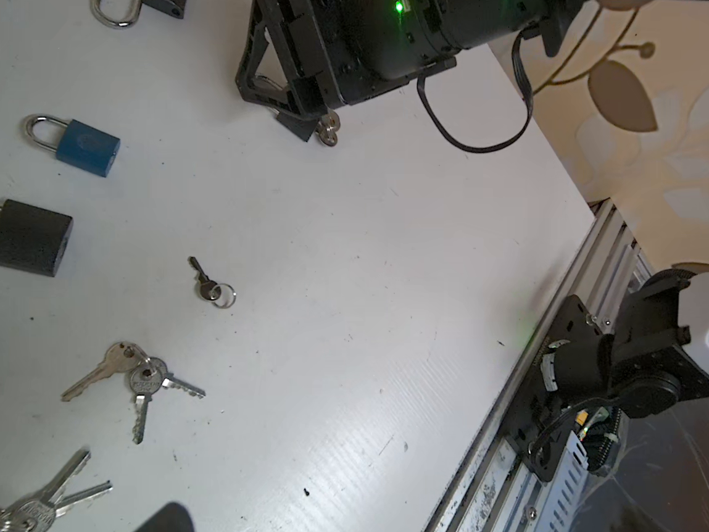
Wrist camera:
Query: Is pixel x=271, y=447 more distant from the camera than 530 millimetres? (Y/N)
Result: N.
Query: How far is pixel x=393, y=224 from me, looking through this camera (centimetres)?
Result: Roughly 36.7 centimetres.
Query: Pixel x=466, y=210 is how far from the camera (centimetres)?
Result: Approximately 41.7 centimetres.
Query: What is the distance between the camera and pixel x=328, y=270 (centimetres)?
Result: 32.3 centimetres.
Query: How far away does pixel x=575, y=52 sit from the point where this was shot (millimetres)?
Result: Around 529 millimetres.
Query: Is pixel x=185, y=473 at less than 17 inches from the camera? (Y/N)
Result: Y.
